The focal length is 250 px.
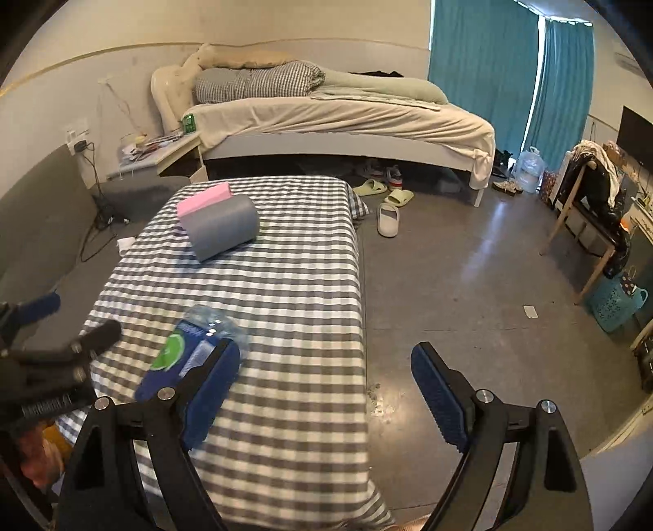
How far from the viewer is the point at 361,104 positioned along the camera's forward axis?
113.5cm

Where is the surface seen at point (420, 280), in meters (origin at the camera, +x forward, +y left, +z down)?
(1.001, -0.397, 0.026)

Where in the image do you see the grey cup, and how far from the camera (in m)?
(222, 230), 0.311 m

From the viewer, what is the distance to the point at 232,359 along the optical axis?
105mm

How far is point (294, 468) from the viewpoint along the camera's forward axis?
16.1cm

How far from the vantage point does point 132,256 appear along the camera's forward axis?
0.34 m

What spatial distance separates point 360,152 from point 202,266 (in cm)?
126.2

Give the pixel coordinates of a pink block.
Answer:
[202, 202]

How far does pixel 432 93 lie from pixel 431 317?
5.570ft

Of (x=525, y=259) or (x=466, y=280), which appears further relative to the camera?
(x=525, y=259)

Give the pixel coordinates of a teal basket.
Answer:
(616, 306)

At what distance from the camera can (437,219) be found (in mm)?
1338

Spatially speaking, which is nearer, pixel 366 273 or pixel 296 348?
pixel 296 348

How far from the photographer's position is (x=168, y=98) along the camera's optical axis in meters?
1.04

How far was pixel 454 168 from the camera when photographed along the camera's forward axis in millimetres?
1299

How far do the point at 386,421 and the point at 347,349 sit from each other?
0.53 metres

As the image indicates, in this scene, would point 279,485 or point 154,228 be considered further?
point 154,228

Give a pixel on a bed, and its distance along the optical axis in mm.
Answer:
(338, 119), 1199 mm

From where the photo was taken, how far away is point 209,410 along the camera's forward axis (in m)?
0.08

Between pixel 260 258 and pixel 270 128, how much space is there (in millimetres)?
1245

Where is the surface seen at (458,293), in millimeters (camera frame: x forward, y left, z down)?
(952, -555, 79)

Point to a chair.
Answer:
(588,204)

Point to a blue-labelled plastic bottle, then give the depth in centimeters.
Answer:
(191,347), 17.2 centimeters
